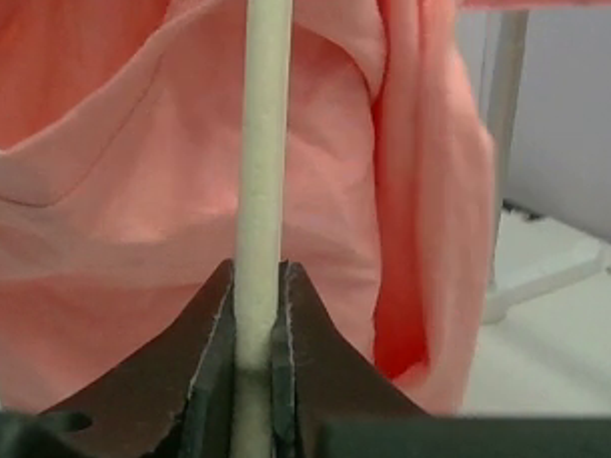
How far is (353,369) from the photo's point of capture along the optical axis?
0.10 m

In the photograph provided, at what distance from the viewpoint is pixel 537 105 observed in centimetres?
100.0

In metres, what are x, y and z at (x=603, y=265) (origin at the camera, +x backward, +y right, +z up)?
(-0.839, 0.317, -0.038)

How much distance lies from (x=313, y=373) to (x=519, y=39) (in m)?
0.61

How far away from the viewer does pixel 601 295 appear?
772mm

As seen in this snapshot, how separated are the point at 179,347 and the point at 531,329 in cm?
64.5

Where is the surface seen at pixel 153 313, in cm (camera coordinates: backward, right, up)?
(-20.6, -4.0, -2.2)

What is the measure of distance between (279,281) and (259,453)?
0.04m

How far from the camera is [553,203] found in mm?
1008

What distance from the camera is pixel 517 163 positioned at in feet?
3.44

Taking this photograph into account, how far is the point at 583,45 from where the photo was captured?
0.92 metres

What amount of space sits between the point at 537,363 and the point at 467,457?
0.65 m

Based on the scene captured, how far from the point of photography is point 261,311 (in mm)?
116

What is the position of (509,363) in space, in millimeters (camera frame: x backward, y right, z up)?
(-649, 167, -109)

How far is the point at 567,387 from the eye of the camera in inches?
24.41

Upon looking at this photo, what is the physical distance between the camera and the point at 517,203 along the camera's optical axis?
106.2 cm
